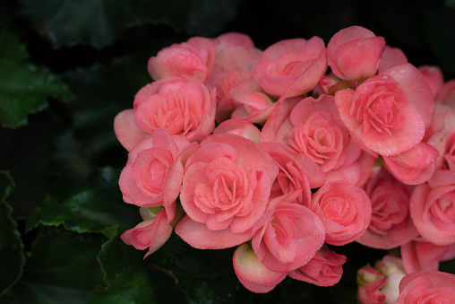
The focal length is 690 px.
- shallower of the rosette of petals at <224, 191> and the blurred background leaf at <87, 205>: rosette of petals
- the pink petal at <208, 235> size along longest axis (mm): 34
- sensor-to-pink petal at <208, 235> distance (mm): 326
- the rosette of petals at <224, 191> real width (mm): 55
